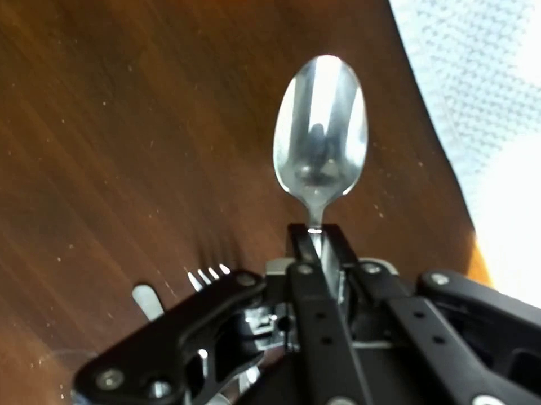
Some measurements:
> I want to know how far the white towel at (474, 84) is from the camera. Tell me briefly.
From where the picture was taken, the white towel at (474, 84) is about 8 inches away.
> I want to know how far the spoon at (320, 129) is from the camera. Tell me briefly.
From where the picture was taken, the spoon at (320, 129) is about 6 inches away.
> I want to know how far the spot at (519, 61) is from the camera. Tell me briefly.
From where the picture was taken, the spot at (519, 61) is about 8 inches away.
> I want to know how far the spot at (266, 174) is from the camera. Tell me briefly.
From where the picture was taken, the spot at (266, 174) is about 9 inches away.
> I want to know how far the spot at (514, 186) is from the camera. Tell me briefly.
From where the picture was taken, the spot at (514, 186) is about 9 inches away.
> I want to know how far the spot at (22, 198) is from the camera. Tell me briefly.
From where the picture was taken, the spot at (22, 198) is about 9 inches away.
